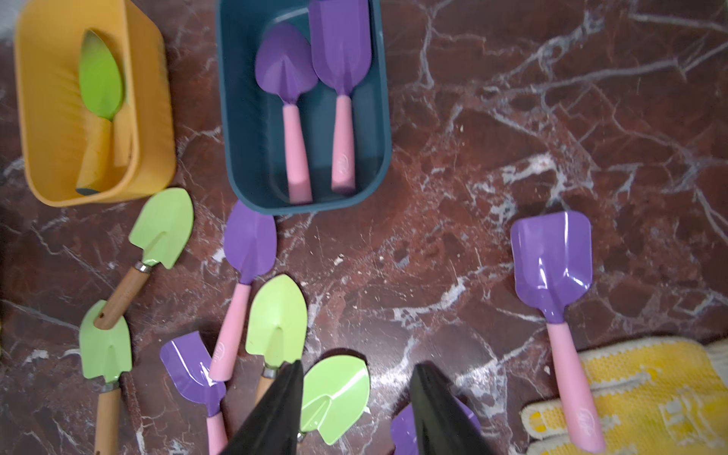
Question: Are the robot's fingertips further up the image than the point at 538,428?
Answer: yep

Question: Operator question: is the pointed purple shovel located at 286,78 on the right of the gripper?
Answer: nope

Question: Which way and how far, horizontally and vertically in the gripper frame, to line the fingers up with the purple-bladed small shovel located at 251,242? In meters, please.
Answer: left 0.13 / down 0.07

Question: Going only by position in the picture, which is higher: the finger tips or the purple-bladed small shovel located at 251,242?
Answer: the purple-bladed small shovel located at 251,242

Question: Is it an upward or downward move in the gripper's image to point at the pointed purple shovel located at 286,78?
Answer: up

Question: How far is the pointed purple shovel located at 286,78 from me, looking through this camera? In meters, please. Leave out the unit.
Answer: 0.29

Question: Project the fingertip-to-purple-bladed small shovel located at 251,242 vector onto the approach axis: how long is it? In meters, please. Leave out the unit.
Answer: 0.21

